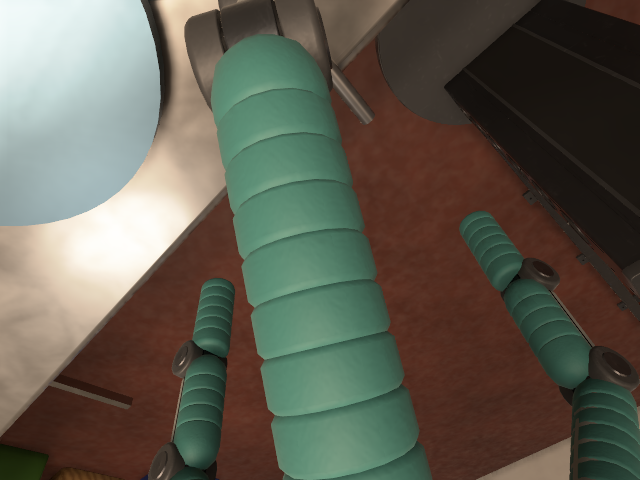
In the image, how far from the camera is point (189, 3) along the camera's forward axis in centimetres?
25.9

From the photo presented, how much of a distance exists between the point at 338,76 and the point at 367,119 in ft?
0.127

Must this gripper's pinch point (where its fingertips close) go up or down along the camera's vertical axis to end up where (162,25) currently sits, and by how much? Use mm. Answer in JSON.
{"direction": "up", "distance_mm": 117}

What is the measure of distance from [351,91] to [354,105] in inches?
0.40

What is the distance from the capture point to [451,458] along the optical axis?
281.7 centimetres

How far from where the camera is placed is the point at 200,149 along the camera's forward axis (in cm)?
32.0

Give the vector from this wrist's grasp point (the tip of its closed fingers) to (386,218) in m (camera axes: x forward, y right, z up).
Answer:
(1.298, 0.232, 0.057)

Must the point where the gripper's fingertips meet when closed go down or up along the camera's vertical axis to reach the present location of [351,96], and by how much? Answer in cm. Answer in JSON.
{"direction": "up", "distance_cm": 8.2}

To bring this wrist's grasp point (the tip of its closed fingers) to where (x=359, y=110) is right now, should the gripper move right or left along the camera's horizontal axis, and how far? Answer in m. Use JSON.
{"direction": "right", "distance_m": 0.026}

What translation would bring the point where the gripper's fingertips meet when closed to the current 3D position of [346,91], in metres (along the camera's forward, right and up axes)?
(0.117, 0.016, 0.085)

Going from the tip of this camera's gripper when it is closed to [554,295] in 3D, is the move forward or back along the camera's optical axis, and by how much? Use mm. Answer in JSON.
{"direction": "back", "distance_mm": 23}

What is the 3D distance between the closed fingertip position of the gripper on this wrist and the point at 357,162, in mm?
1172

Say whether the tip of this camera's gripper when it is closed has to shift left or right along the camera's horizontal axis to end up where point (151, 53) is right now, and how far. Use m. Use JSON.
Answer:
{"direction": "left", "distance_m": 0.108}

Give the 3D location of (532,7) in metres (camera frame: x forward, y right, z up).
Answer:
(0.854, 0.434, 0.475)

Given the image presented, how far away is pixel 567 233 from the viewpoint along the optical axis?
1.558m

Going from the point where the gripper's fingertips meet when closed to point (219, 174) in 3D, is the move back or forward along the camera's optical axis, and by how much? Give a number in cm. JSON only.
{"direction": "forward", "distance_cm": 16.0}

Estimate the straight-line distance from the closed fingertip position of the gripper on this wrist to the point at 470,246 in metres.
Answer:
0.067

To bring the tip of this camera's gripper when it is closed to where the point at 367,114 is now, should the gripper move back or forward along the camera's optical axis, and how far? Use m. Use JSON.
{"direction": "forward", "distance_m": 0.130}

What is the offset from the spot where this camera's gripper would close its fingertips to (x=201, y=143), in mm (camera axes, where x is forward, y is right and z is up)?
(142, -93, 54)
